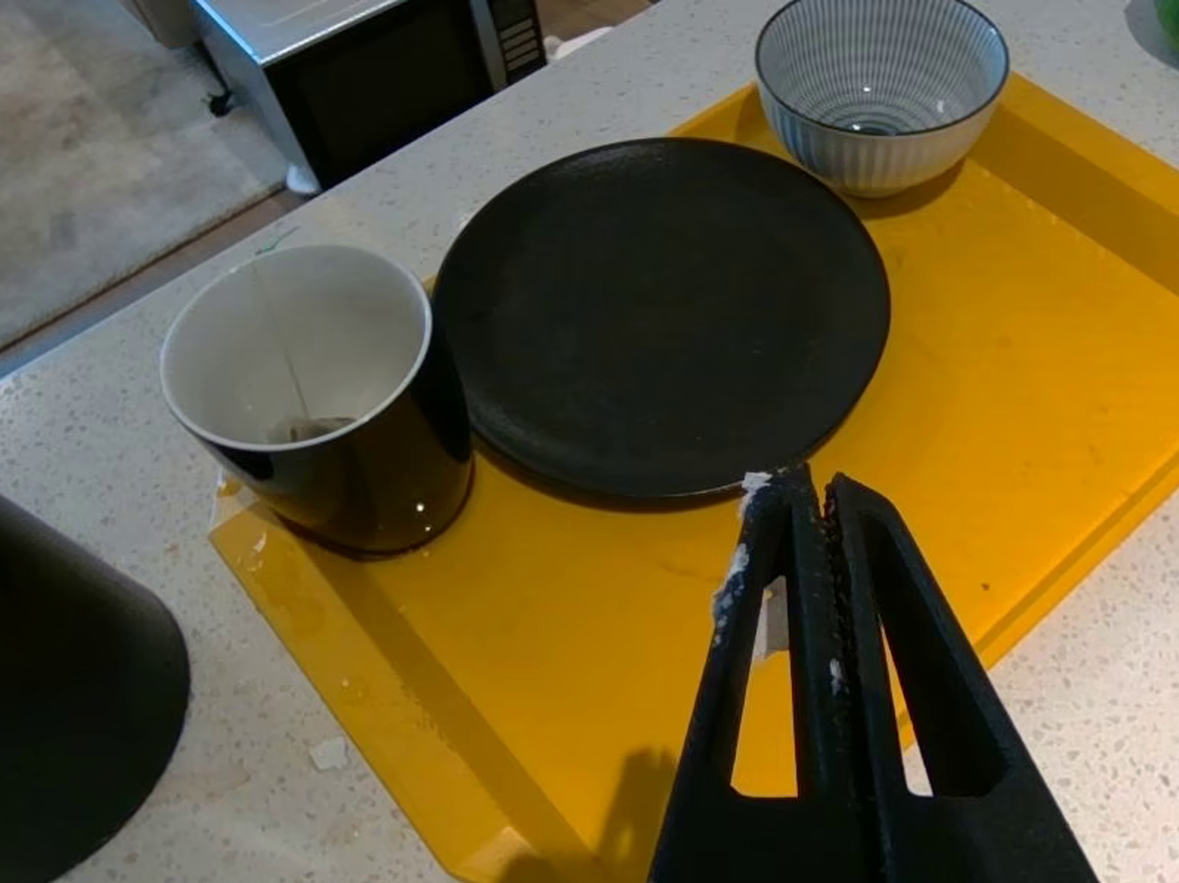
Report the depth value at the yellow tray seen at (497,651). Answer in millimetres. Answer in JSON.
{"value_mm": 370}

which is deeper the black mug seen at (306,363) or the black plate seen at (661,285)
Answer in JSON.
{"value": "black plate"}

Does the black mug seen at (306,363) have a width larger than 89 mm? Answer in JSON.
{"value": true}

